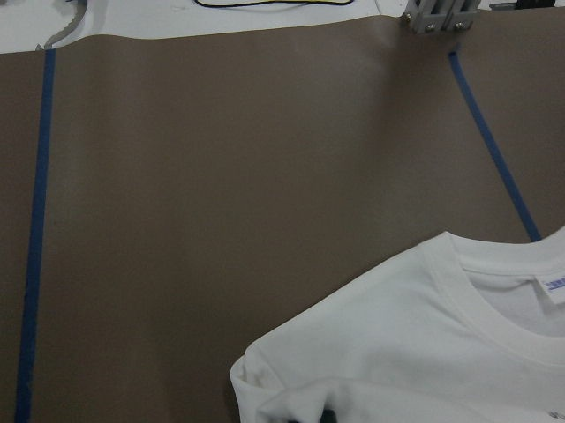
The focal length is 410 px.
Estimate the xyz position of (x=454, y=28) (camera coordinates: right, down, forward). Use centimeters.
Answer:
(18.0, -19.5, 43.1)

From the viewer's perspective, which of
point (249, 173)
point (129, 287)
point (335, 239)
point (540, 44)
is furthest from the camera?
point (540, 44)

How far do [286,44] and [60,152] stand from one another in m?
0.24

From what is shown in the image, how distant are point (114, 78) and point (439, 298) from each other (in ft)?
1.14

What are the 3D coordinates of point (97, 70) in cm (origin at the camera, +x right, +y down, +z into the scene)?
(-17.7, -13.7, 39.2)

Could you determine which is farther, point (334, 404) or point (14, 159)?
point (14, 159)

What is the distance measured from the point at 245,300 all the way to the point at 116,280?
9.9cm

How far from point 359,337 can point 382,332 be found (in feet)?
0.06

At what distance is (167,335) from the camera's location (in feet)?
0.96

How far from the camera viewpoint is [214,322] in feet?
0.98

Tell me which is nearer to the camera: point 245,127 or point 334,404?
point 334,404

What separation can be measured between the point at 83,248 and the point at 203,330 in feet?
0.38

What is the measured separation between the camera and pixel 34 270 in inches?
12.15

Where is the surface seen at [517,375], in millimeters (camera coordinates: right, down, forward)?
(167, 115, 290)

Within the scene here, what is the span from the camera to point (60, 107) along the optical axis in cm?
37.2

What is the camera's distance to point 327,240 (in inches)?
12.96

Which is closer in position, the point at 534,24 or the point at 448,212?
the point at 448,212

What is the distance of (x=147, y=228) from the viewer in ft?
1.07

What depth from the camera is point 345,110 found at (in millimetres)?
386

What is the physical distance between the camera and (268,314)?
30.2 cm

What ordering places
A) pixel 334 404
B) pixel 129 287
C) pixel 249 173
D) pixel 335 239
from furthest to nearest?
1. pixel 249 173
2. pixel 335 239
3. pixel 129 287
4. pixel 334 404

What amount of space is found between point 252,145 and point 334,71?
0.391 ft

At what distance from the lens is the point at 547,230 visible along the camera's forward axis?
34.3cm
